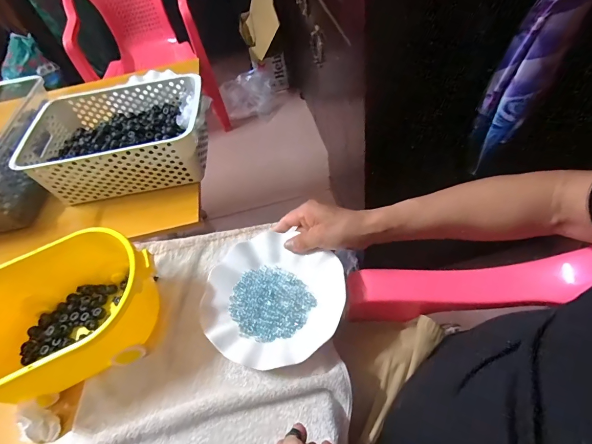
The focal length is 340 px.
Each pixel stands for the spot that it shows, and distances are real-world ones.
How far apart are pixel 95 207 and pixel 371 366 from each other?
553 mm

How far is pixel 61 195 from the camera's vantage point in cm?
62.1

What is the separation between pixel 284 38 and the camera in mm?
1368

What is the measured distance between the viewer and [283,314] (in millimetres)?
440

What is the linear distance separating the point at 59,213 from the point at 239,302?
1.391 feet

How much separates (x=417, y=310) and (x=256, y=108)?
129.5 centimetres

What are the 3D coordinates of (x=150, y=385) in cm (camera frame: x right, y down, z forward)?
(-17.8, 20.0, 42.1)

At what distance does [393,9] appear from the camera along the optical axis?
479 mm

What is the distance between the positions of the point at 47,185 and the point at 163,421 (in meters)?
0.46

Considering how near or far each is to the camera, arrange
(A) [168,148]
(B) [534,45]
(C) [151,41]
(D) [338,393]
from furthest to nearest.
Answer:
(C) [151,41]
(A) [168,148]
(B) [534,45]
(D) [338,393]

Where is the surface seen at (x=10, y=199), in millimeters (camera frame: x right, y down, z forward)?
(-484, -39, 586)

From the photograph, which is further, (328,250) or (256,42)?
(256,42)

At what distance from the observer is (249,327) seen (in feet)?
1.43

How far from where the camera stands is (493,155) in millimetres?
586

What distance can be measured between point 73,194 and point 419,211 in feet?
1.93

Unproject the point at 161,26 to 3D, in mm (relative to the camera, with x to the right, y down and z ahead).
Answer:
(-557, -809, 1427)

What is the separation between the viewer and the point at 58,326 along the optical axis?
470mm

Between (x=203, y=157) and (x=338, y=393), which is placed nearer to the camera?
(x=338, y=393)

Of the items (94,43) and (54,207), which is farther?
(94,43)

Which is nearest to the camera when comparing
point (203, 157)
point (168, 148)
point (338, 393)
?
point (338, 393)

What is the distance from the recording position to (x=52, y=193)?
0.62 m

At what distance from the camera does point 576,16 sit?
1.322 ft

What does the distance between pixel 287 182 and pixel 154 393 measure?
1352 millimetres
